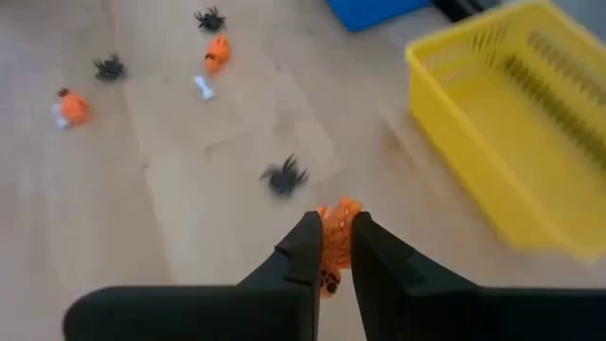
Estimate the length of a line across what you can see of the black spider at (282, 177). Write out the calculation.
Physical size ≈ 2.5 cm
Endpoints: (271, 188), (296, 166)
Size in pixels = √((296 − 271)² + (188 − 166)²) = 33 px
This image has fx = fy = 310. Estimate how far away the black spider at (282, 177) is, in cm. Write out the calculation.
Depth = focal length × physical size / size in pixels = 310 × 2.5 / 33 = 23.5 cm
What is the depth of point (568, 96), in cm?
21.5
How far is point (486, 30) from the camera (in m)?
0.220
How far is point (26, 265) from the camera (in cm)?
21.3
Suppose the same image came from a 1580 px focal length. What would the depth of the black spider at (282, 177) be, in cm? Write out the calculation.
Depth = focal length × physical size / size in pixels = 1580 × 2.5 / 33 = 119.7 cm
